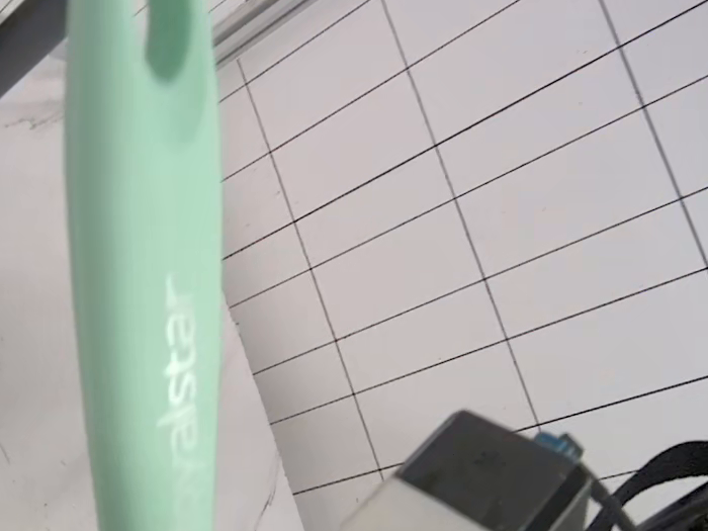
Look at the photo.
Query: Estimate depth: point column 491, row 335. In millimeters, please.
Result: 704 mm
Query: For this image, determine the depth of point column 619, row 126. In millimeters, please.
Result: 683 mm
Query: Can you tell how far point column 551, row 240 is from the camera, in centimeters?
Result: 69.4 cm
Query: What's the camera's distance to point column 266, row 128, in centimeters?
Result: 77.6 cm
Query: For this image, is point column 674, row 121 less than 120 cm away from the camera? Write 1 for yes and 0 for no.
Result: 1
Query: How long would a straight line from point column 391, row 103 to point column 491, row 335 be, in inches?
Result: 9.3 in
